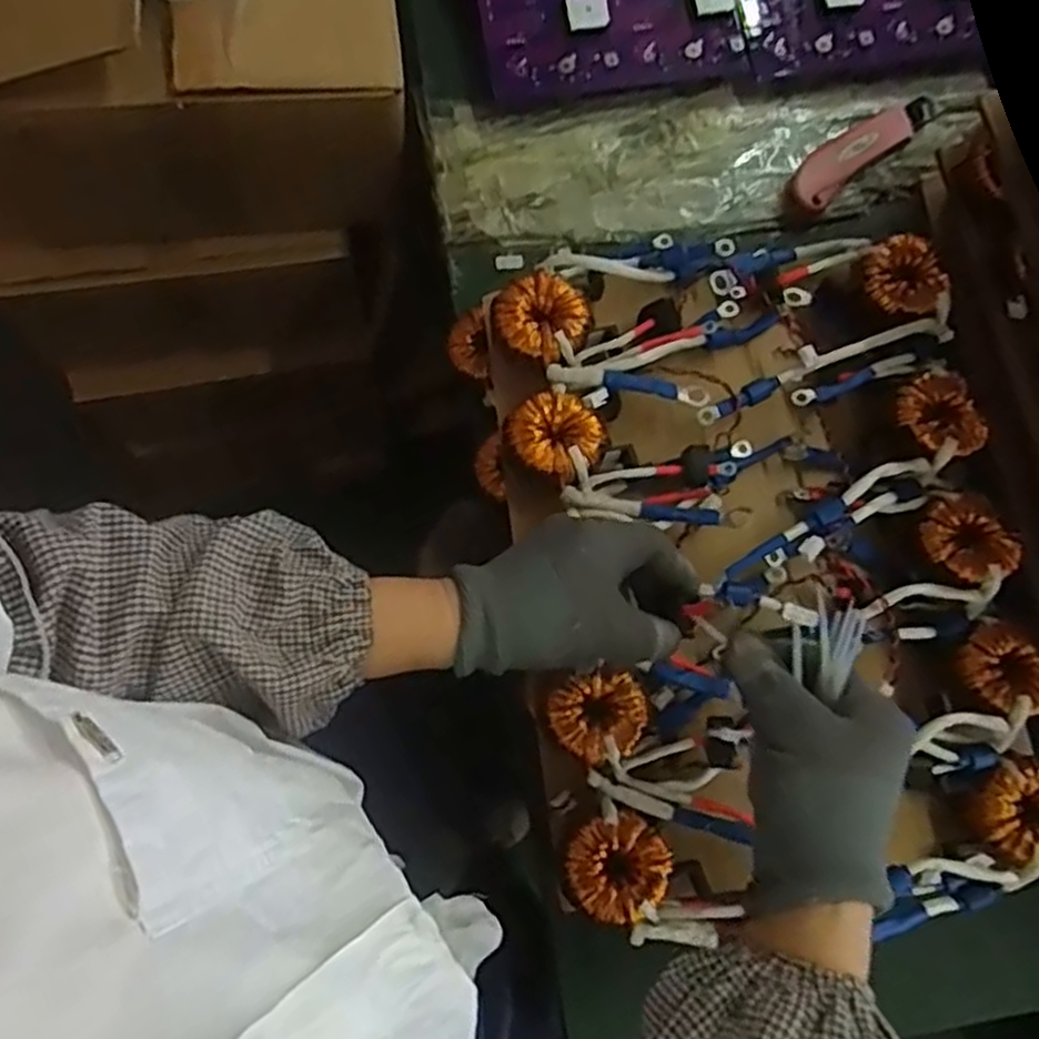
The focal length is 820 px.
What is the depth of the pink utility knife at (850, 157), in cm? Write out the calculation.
Opposite edges: (789, 207), (923, 96)
Physical span across the view ≈ 13.5 cm
Span in pixels = √((923 - 789)² + (207 - 96)²) = 174 px
Depth = focal length · physical span / span in pixels = 820 · 13.5 / 174 = 63.6 cm
